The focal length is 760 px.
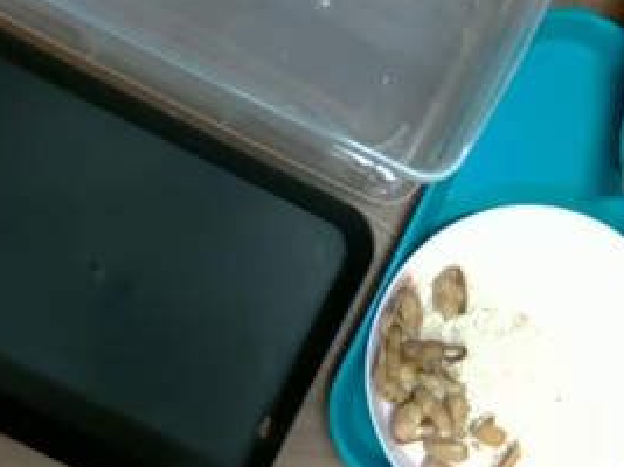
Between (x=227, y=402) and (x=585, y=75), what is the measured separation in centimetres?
28.7

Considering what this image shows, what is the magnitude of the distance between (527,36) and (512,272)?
146 millimetres

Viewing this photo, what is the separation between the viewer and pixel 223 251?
0.435m

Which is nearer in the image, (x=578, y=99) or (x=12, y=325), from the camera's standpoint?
(x=12, y=325)

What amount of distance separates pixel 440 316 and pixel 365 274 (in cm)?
4.8

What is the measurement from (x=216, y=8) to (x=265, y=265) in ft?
0.500

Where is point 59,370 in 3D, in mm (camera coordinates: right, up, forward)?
(-142, -77, 426)

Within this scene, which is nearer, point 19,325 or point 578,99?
point 19,325

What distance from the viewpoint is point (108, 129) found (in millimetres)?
434

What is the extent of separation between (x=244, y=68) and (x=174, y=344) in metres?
0.163

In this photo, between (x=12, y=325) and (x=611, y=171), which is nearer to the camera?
(x=12, y=325)

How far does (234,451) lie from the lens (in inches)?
16.96

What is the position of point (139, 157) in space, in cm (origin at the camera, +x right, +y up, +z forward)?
(-9.9, 4.3, 43.4)

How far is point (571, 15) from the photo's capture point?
1.453 ft

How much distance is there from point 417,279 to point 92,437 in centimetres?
20.3

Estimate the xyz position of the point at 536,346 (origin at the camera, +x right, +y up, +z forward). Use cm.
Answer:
(13.0, -6.6, 44.0)

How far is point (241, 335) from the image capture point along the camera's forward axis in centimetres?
43.4

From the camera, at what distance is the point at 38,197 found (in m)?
0.429

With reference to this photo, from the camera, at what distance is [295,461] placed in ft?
1.424

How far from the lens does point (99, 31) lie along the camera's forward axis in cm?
35.7

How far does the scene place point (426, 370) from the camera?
0.423m
